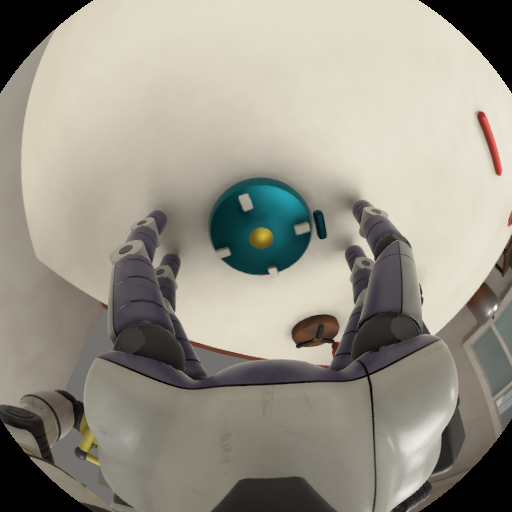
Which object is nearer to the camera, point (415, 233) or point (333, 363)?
point (333, 363)

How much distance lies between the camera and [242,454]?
1.8cm

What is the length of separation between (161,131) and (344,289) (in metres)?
0.34

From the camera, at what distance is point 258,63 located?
111mm

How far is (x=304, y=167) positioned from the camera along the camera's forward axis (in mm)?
178

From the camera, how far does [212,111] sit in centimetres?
14.3

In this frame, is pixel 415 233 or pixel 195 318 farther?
pixel 195 318

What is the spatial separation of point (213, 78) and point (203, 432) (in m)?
0.24

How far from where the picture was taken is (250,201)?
167mm

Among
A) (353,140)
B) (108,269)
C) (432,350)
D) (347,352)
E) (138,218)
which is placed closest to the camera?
(432,350)

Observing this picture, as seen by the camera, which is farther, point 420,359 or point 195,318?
point 195,318

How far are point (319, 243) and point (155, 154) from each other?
9.14 inches

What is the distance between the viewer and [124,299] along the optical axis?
0.212 ft

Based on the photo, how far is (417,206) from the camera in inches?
7.56

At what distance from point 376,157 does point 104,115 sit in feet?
1.12

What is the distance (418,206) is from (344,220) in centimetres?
13.7

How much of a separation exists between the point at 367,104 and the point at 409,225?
186mm

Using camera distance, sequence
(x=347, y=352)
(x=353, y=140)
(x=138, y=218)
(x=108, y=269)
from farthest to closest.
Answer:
1. (x=108, y=269)
2. (x=138, y=218)
3. (x=353, y=140)
4. (x=347, y=352)

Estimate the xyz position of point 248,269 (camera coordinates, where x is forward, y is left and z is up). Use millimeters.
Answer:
(226, 9, -17)

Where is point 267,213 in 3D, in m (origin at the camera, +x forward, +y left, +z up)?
(0.181, -0.012, 0.043)

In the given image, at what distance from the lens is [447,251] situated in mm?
236

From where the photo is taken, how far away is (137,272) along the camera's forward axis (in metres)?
0.08

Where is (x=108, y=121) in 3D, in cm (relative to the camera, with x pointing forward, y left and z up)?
(13.0, 18.4, 16.8)
